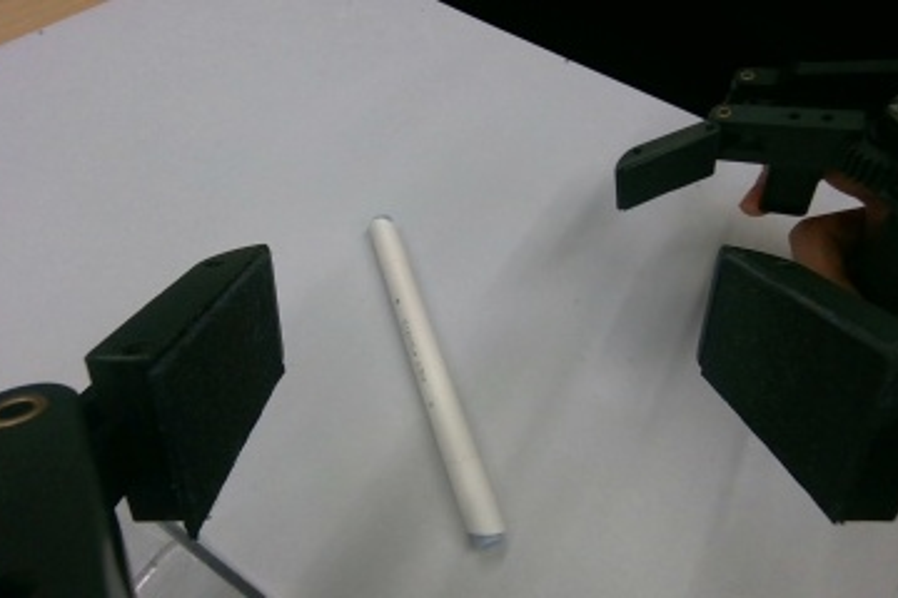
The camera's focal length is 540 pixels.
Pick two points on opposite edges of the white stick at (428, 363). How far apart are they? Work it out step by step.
Actual size ≈ 14.6 cm
Edge pixels: (379, 217), (491, 545)
Size in pixels = sqrt((491 - 379)^2 + (545 - 217)^2) = 347 px
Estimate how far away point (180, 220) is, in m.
0.254
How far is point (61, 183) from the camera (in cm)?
25.8
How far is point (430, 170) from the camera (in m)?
0.291
